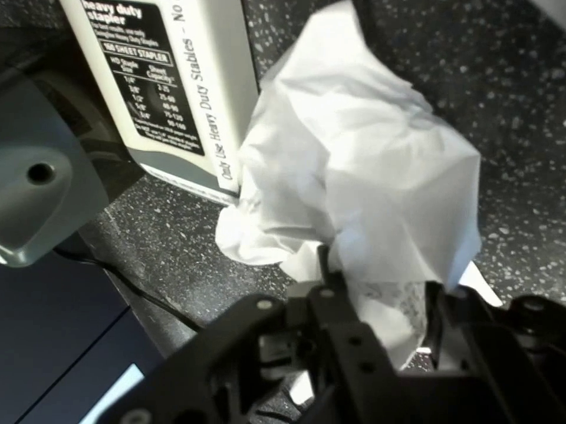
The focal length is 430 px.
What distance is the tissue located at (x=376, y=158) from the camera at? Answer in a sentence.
From the viewpoint of this photo, the tissue located at (x=376, y=158) is 12.7 centimetres away.
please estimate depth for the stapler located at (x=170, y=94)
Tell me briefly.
The stapler located at (x=170, y=94) sits 17.8 centimetres from the camera.
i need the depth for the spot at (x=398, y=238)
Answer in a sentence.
From the viewpoint of this photo, the spot at (x=398, y=238) is 12.7 centimetres away.
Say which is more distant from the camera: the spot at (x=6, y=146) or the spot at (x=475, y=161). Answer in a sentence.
Of the spot at (x=6, y=146) and the spot at (x=475, y=161), the more distant from the viewpoint is the spot at (x=6, y=146).
